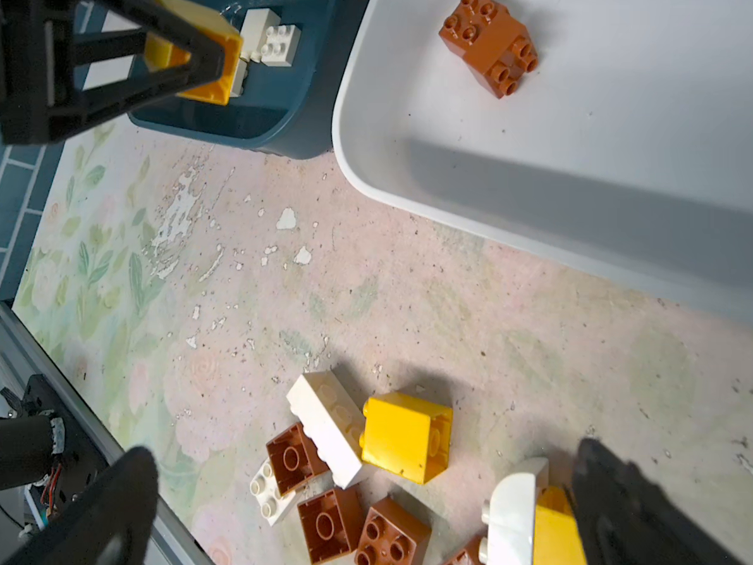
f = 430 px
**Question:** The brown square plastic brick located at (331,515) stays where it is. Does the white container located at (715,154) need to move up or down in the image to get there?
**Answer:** Down

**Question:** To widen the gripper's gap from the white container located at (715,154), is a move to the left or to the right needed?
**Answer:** Left

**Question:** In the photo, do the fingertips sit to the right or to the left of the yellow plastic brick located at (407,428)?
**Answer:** Left

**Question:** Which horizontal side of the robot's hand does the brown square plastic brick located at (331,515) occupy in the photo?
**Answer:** Left

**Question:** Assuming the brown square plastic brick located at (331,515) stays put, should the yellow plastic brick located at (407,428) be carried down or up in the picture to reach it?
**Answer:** Down

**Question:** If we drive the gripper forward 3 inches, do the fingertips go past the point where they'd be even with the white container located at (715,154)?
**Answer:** No

